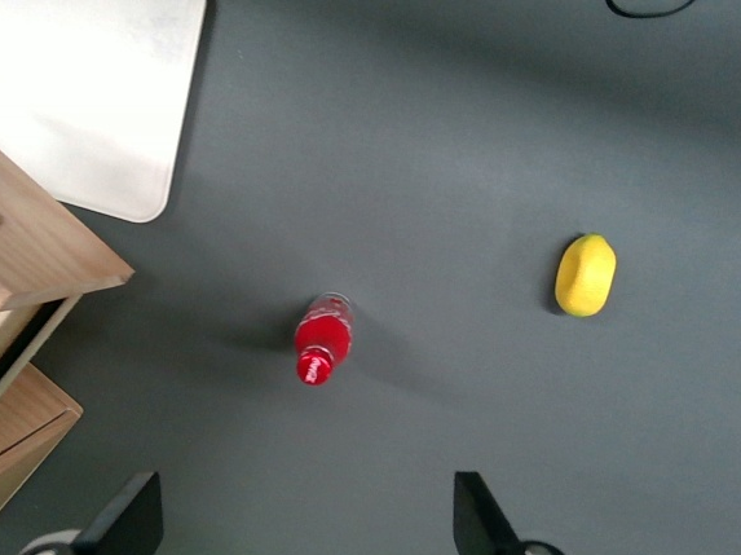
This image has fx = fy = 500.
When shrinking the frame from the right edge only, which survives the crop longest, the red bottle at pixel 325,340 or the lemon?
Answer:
The red bottle
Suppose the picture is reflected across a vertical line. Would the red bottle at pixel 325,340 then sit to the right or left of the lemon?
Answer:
Right
